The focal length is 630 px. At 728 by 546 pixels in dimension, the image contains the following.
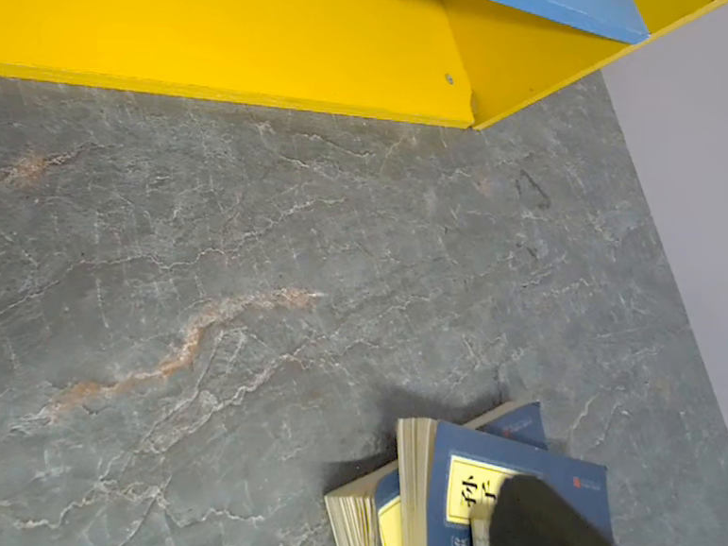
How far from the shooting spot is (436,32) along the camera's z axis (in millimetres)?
554

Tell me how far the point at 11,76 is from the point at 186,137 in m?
0.103

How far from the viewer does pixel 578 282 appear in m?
0.623

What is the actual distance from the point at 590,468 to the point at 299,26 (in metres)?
0.330

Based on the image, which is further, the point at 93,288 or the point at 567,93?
the point at 567,93

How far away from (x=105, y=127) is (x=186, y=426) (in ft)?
0.477

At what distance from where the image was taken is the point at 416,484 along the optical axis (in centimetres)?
37.2

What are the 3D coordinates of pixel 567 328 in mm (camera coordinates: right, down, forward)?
(154, 35, 585)

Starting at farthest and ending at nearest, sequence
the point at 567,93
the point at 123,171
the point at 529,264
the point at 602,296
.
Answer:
the point at 567,93, the point at 602,296, the point at 529,264, the point at 123,171

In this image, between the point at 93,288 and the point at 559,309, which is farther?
the point at 559,309

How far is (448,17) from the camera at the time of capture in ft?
1.879

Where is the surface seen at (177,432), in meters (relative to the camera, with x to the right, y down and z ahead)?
(-0.088, 0.069, 0.301)

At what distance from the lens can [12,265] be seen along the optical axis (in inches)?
10.14

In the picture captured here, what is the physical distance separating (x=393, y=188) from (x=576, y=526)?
386mm

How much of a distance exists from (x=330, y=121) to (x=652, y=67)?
542 mm

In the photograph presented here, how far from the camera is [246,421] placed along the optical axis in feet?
1.089

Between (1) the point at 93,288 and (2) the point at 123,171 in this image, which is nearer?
(1) the point at 93,288

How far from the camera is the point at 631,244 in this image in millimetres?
725

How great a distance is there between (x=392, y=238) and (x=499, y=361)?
116mm

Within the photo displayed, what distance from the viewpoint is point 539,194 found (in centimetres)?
62.3

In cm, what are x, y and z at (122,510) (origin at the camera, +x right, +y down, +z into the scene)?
(-10.4, 9.4, 27.3)

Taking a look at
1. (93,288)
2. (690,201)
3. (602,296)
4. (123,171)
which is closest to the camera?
(93,288)

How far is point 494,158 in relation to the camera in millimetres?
587
